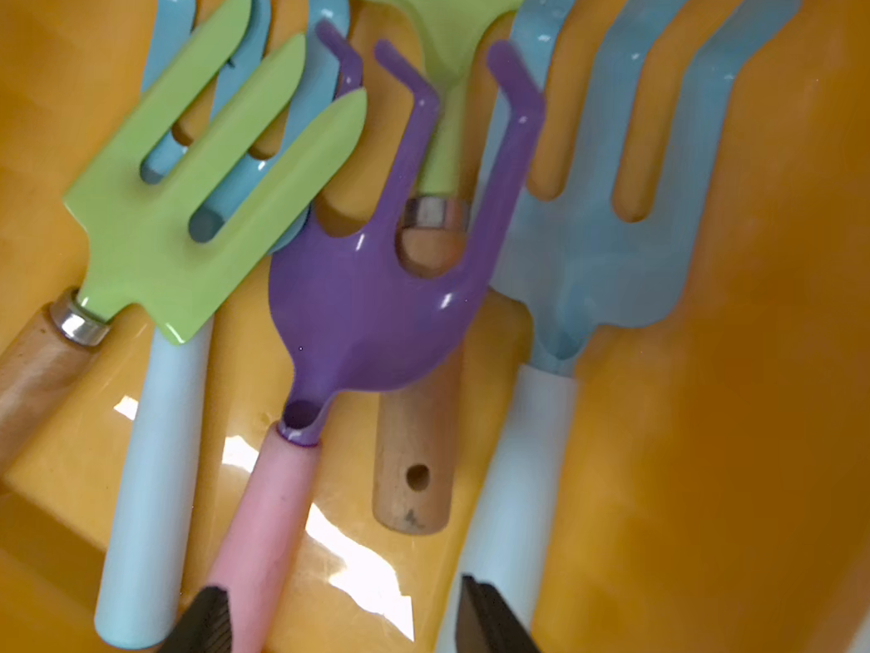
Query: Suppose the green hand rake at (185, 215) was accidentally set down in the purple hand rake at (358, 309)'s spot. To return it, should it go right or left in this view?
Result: left
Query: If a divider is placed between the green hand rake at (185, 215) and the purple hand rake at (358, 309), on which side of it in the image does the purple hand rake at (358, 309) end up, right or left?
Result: right
